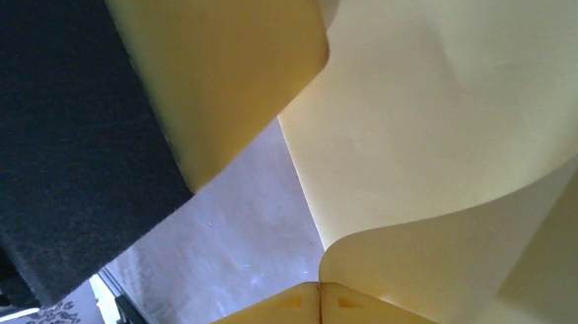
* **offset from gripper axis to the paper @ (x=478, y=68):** Right by 3 cm / up by 5 cm.
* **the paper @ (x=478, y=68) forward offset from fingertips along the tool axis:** 1 cm.
